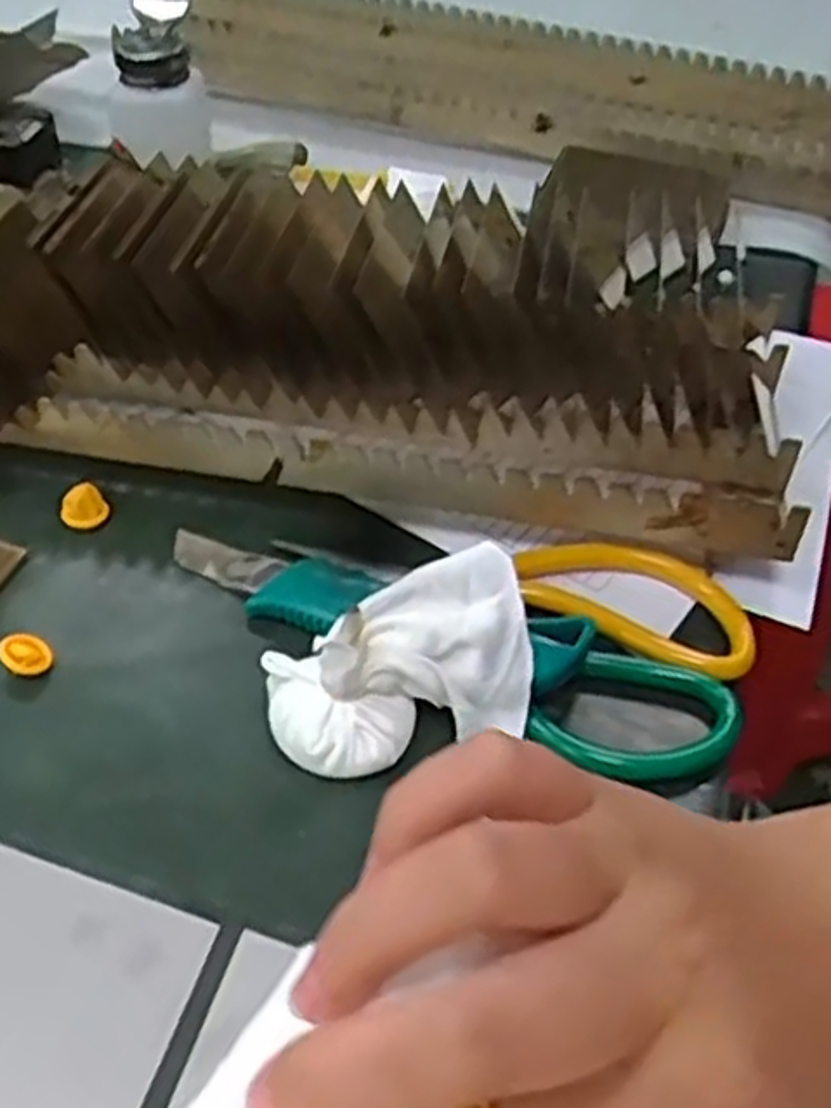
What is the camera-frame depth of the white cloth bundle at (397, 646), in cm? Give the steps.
Edges: (267, 701), (528, 632)
Physical span parallel to the image plane ≈ 9.9 cm
Apparent span = sqrt((528 - 267)^2 + (701 - 632)^2) = 270 px
Focal length ≈ 1090 px
Distance = focal length * physical span / apparent span = 1090 * 9.9 / 270 = 40.0 cm
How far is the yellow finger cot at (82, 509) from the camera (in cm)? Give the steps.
Edges: (59, 511), (111, 511)
Physical span parallel to the image plane ≈ 2.4 cm
Apparent span = 111 - 59 = 52 px
Distance = focal length * physical span / apparent span = 1090 * 2.4 / 52 = 50.3 cm
